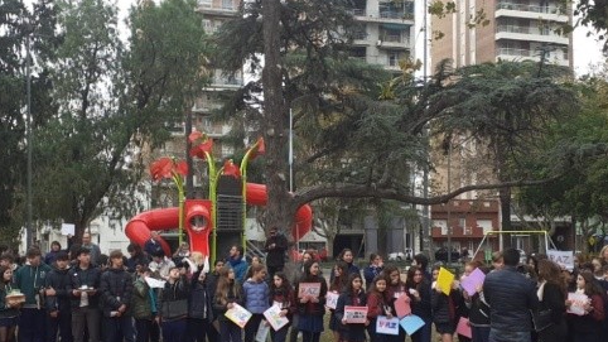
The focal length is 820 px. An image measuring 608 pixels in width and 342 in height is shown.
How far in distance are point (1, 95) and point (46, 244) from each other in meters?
29.5

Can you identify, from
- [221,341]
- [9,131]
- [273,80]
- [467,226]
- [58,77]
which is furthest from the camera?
[467,226]

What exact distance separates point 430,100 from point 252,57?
4.78 meters

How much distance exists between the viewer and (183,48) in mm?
35298

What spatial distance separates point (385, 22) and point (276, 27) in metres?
54.8

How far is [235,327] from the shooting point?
12609 millimetres

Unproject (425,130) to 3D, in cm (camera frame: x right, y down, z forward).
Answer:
(290, -96, 2012)

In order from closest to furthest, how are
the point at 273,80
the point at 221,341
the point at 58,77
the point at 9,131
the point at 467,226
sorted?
the point at 221,341
the point at 273,80
the point at 9,131
the point at 58,77
the point at 467,226

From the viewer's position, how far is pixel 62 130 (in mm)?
33489

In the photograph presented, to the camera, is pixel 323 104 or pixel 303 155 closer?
pixel 323 104

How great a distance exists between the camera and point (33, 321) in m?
13.1

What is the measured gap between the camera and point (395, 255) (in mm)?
64009

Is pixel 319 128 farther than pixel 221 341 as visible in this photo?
Yes

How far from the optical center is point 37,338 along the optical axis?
514 inches

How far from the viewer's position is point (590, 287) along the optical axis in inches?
441

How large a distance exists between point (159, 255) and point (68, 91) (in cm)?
2184

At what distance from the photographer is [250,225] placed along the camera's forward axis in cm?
5493

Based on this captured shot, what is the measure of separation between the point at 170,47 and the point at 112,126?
4.20 metres

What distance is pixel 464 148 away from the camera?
24.9 m

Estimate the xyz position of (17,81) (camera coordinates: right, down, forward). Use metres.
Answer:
(-9.62, -3.02, 27.23)

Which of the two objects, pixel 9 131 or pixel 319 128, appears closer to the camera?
pixel 319 128

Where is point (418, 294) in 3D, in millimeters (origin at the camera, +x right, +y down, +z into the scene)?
(1666, 1811, 12141)

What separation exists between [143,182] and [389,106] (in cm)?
2038
